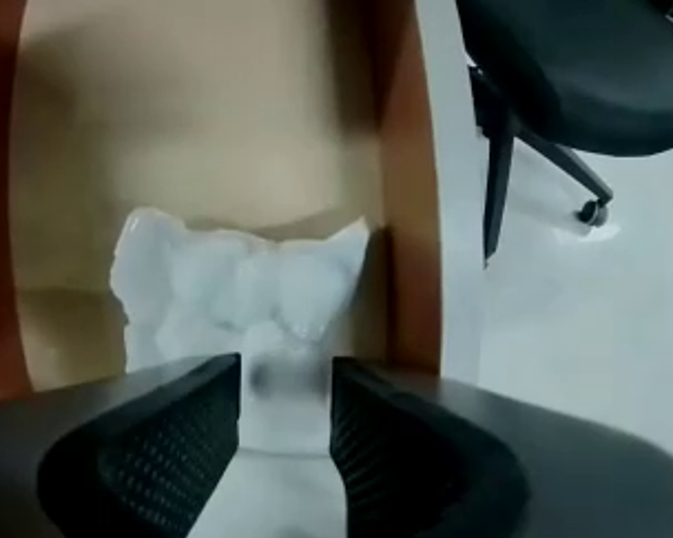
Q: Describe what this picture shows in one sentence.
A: A gripper with two black jaws reaches toward a lumpy white item inside an open brown compartment, with part of an office chair on a pale floor to the right.
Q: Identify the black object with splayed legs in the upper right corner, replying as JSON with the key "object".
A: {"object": "office chair"}
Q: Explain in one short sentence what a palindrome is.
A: A palindrome is a word or phrase that reads the same forwards and backwards.
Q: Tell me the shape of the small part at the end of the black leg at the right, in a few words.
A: Small and round
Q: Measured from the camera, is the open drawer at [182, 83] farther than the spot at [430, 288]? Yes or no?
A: yes
